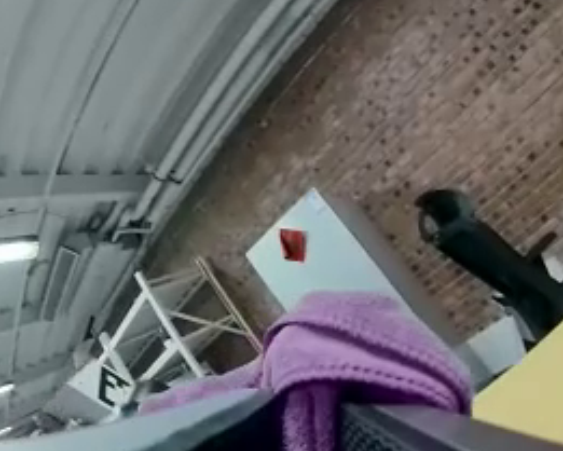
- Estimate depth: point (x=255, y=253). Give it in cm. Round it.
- approximately 159 cm
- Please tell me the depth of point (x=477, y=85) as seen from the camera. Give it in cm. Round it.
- approximately 150 cm
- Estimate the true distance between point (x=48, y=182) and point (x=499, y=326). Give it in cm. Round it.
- approximately 274 cm
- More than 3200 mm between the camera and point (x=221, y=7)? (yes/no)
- no
